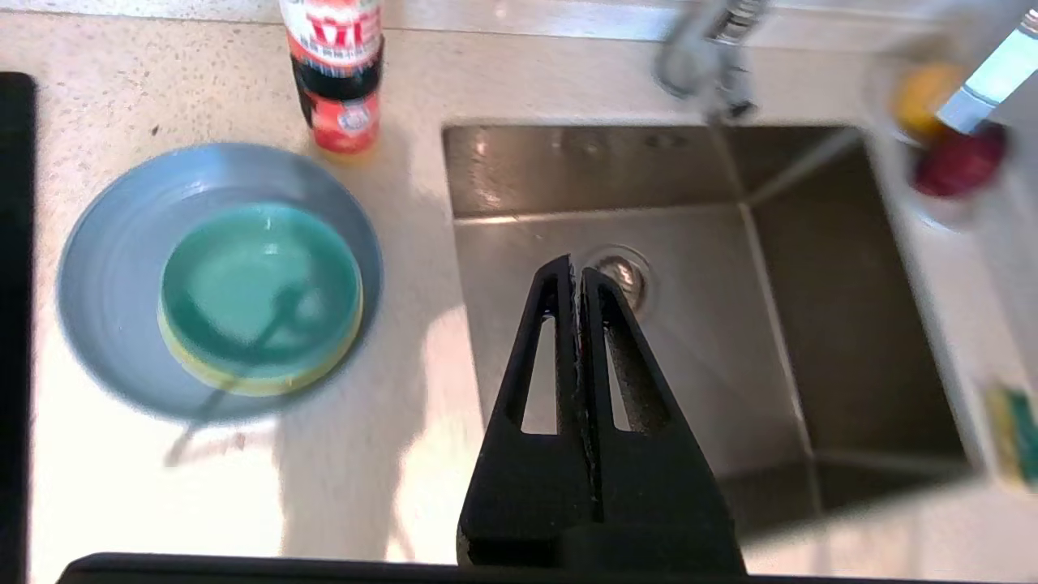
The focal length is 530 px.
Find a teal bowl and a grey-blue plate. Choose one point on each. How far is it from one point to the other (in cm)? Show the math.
Teal bowl: pixel (261, 294), depth: about 35.8 cm
Grey-blue plate: pixel (207, 179), depth: about 39.1 cm
Difference across the image: about 10.4 cm
Depth difference = 39.1 - 35.8 = 3.3 cm
Distance = sqrt(difference across the image^2 + depth difference^2) = sqrt(10.4^2 + 3.3^2) = 10.9 cm
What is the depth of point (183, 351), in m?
0.309
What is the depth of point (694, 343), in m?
0.742
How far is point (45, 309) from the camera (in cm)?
34.4
